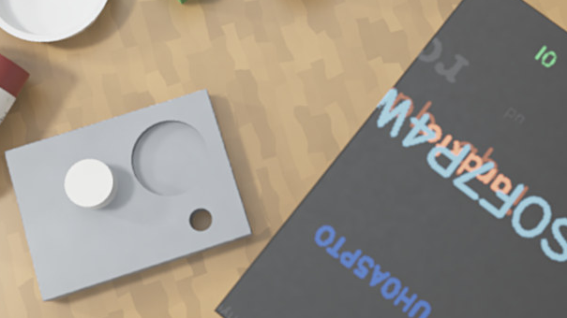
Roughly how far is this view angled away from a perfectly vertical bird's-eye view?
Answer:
10°.
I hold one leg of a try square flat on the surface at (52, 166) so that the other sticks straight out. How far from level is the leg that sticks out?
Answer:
90°.
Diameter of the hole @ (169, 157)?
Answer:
4 centimeters.
